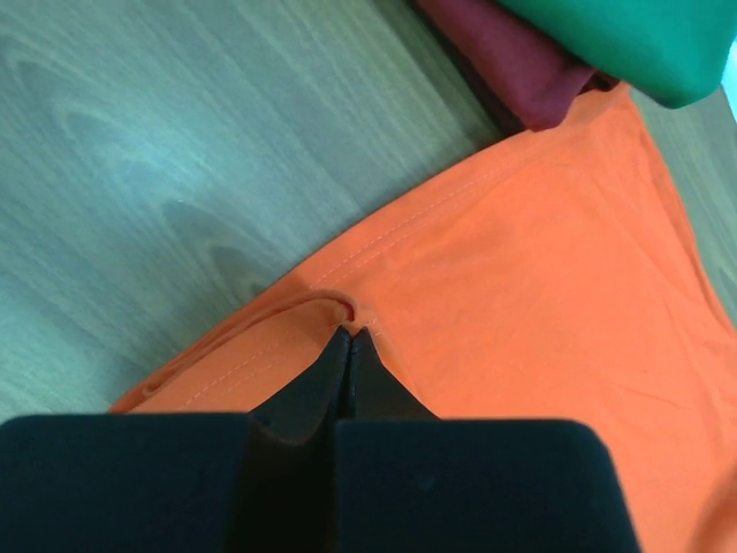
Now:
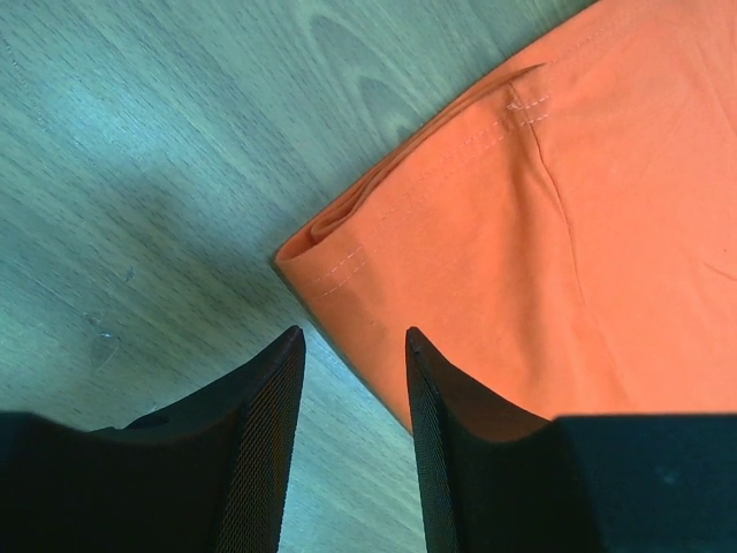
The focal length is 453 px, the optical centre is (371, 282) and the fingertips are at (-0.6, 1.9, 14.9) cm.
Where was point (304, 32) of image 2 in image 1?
[157, 216]
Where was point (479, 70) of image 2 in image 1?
[339, 227]
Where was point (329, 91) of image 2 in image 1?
[181, 261]
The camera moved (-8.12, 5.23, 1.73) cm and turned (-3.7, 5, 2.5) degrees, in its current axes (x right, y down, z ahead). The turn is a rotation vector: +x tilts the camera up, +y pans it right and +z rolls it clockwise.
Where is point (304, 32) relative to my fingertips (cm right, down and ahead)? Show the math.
In image 1: (157, 216)
Lens distortion: small
Without the rotation = (157, 216) rotated by (3.7, -5, -2.5) degrees = (100, 193)
Disparity in x = 100 − 304 = -204 px
Pixels from centre = 100 − 371 = -271 px
Depth = (focal length × move right − pixels from centre × move ahead) / disparity = (453 × (-8.12) − (-271) × 1.73) / (-204) = (-3678.36 − (-468.83)) / (-204) = -3209.53 / (-204) = 15.7 cm
Right of the camera = (x − centre x) × depth / focal length = (304 − 371) × 15.7 / 453 = -2.3 cm
Down from the camera = (y − centre y) × depth / focal length = (32 − 282) × 15.7 / 453 = -8.7 cm
From the fingertips = (right, down, depth) − fingertips = (-2.3, -8.7, 15.7) − (-0.6, 1.9, 14.9) = (-1.7, -10.6, 0.8) cm
Between the fingers? no
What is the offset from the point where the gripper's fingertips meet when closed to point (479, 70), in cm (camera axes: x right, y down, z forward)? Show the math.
In image 1: (339, 227)
Lens distortion: small
Without the rotation = (339, 227) rotated by (3.7, -5, -2.5) degrees = (295, 199)
Disparity in x = 295 − 479 = -184 px
Pixels from centre = 295 − 371 = -76 px
Depth = (focal length × move right − pixels from centre × move ahead) / disparity = (453 × (-8.12) − (-76) × 1.73) / (-184) = (-3678.36 − (-131.48)) / (-184) = -3546.88 / (-184) = 19.3 cm
Right of the camera = (x − centre x) × depth / focal length = (479 − 371) × 19.3 / 453 = 4.6 cm
Down from the camera = (y − centre y) × depth / focal length = (70 − 282) × 19.3 / 453 = -9.0 cm
From the fingertips = (right, down, depth) − fingertips = (4.6, -9.0, 19.3) − (-0.6, 1.9, 14.9) = (5.2, -10.9, 4.4) cm
Between the fingers? no
